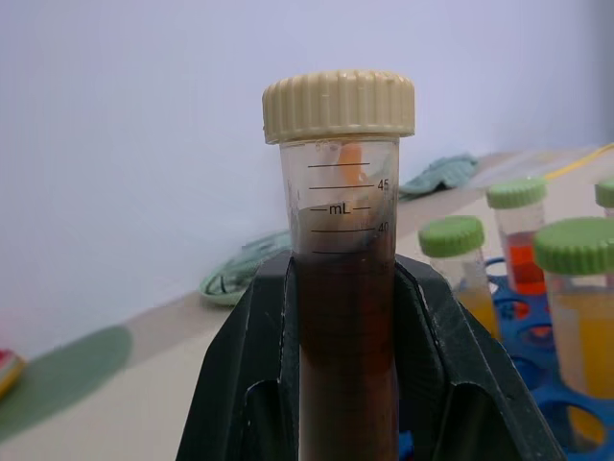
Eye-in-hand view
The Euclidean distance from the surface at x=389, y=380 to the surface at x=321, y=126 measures 6.0 cm.
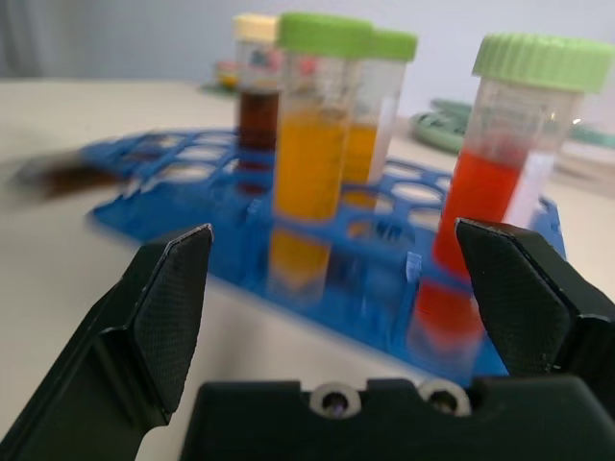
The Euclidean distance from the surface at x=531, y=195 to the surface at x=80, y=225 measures 22.4 cm.
